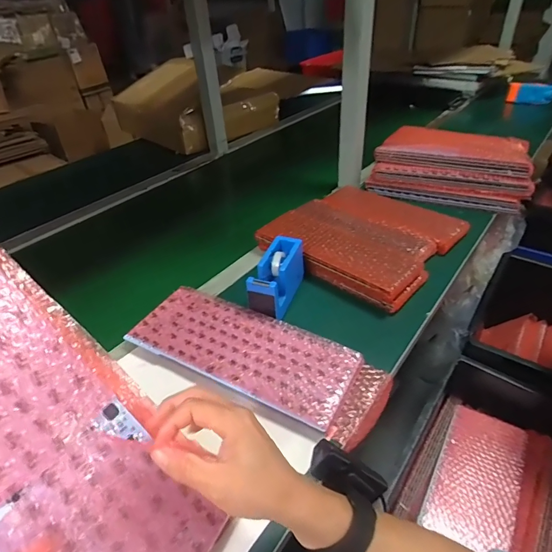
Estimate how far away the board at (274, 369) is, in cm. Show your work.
Endpoints: (155, 307), (379, 418)
Actual size ≈ 33.7 cm
Size in the image = √((379 − 155)² + (418 − 307)²) = 250 px
Focal length ≈ 390 px
Depth = focal length × actual size ÷ size in the image = 390 × 33.7 ÷ 250 = 52.6 cm
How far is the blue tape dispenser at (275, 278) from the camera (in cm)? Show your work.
Endpoints: (295, 238), (257, 312)
Actual size ≈ 12.9 cm
Size in the image = √((295 − 257)² + (312 − 238)²) = 83 px
Depth = focal length × actual size ÷ size in the image = 390 × 12.9 ÷ 83 = 60.6 cm
